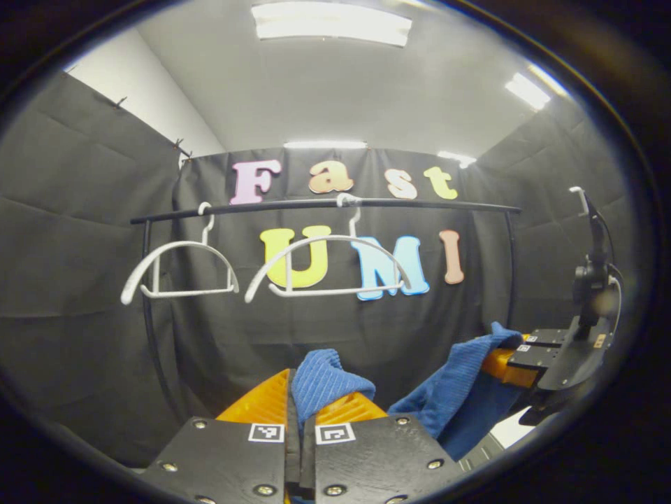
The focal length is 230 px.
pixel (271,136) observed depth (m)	2.453
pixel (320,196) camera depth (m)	1.137
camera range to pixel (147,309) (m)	0.351
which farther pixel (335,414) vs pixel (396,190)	pixel (396,190)
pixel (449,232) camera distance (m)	1.027
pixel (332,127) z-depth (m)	2.317
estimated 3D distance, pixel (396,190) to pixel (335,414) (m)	1.170
